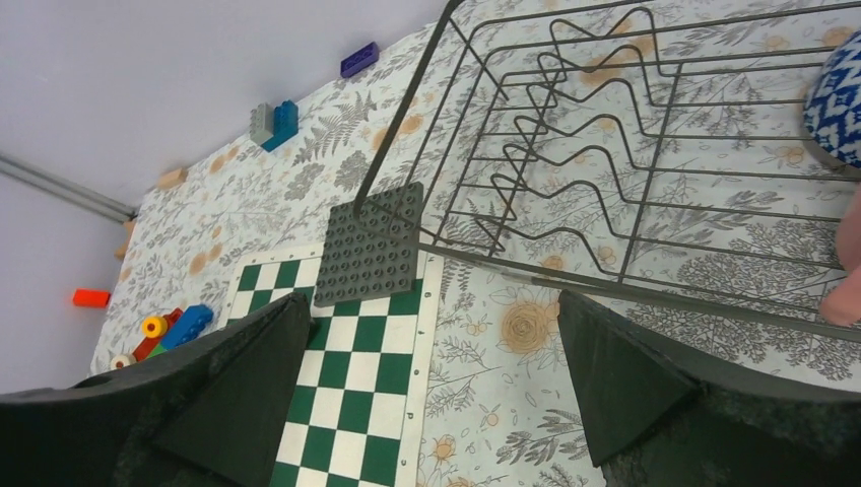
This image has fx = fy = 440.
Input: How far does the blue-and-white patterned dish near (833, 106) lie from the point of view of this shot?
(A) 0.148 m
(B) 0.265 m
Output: (B) 0.265 m
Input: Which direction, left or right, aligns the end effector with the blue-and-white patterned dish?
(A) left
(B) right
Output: (B) right
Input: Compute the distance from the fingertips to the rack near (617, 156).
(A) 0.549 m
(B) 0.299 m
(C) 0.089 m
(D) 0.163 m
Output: (B) 0.299 m
